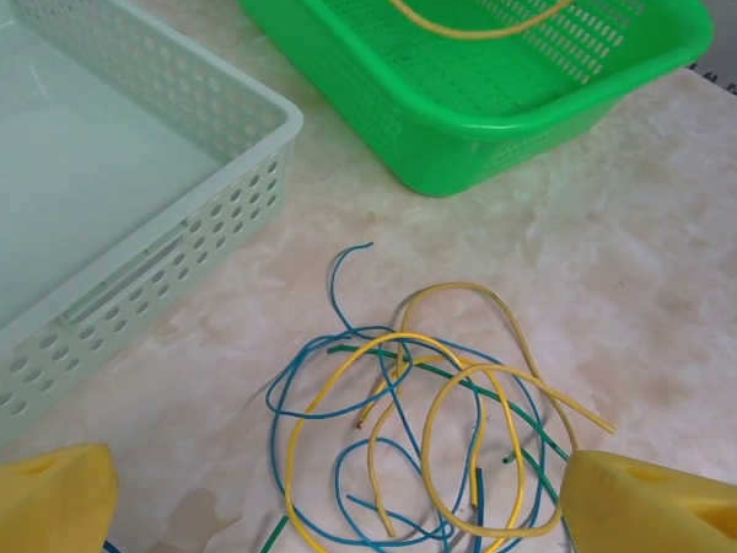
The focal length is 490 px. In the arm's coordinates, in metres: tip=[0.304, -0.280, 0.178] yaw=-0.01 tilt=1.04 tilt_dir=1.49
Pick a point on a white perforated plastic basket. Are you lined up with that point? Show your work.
White perforated plastic basket: pixel (118, 159)
Where the gripper would land, going straight down: (299, 551)
Gap right in the image ~ -0.141 m
Gap up in the image ~ 0.244 m
Image right, in the arm's axes = (cos(yaw), sin(yaw)) = (cos(-0.01), sin(-0.01)) = (1.000, -0.010)
Image up, in the arm's axes = (-sin(yaw), cos(yaw)) = (0.010, 1.000)
Move = gap right * image right + gap up * image up = -0.141 * (1.000, -0.010) + 0.244 * (0.010, 1.000) = (-0.139, 0.245) m
Target = tip + move = (0.304, -0.280) + (-0.139, 0.245) = (0.165, -0.035) m
Length of the move = sqrt((-0.139)**2 + 0.245**2) = 0.282 m
Lined up (within 0.02 m)? 0.282 >= 0.02, so no
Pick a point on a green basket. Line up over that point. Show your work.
Green basket: pixel (451, 112)
Where the gripper would land, going straight down: (299, 551)
Gap right in the image ~ 0.065 m
Gap up in the image ~ 0.197 m
Image right, in the arm's axes = (cos(yaw), sin(yaw)) = (cos(-0.01), sin(-0.01)) = (1.000, -0.010)
Image up, in the arm's axes = (-sin(yaw), cos(yaw)) = (0.010, 1.000)
Move = gap right * image right + gap up * image up = 0.065 * (1.000, -0.010) + 0.197 * (0.010, 1.000) = (0.067, 0.196) m
Target = tip + move = (0.304, -0.280) + (0.067, 0.196) = (0.371, -0.084) m
Length of the move = sqrt(0.067**2 + 0.196**2) = 0.207 m
Lined up to begin with (within 0.02 m)? 0.207 >= 0.02, so no
